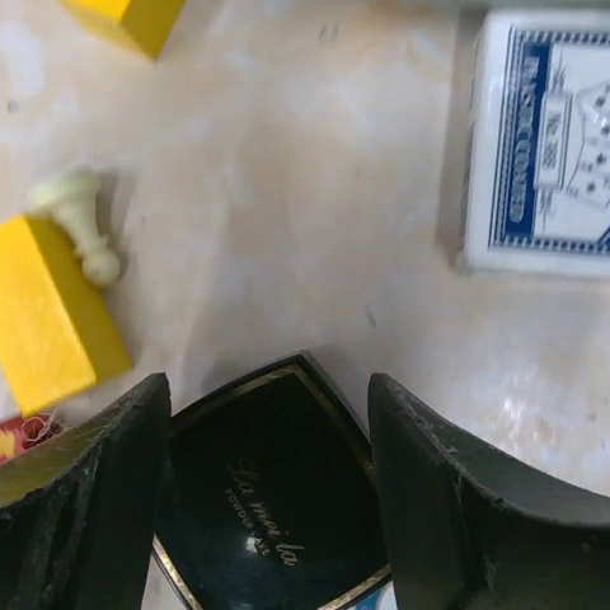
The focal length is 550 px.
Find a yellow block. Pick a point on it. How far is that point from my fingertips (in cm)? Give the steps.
Where the fingertips would meet: at (270, 384), depth ≈ 14.9 cm
Yellow block: at (40, 305), depth ≈ 14.6 cm
Ahead = object depth - fingertip depth = 14.6 - 14.9 = -0.3 cm
Right of the fingertips ≈ -6.1 cm
Down from the fingertips ≈ -2.1 cm
Distance = √(ahead² + right² + down²) = √((-0.3)² + (-6.1)² + (-2.1)²) = 6.5 cm
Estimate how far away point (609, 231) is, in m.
0.132
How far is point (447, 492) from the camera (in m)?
0.082
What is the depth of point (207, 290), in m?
0.165
